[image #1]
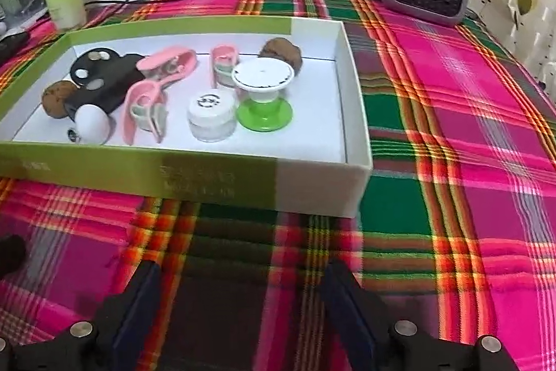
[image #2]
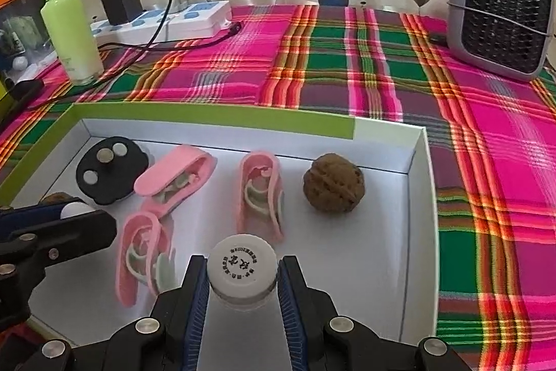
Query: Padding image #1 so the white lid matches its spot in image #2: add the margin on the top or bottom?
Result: Top.
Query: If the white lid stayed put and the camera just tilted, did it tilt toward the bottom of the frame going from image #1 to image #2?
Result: No.
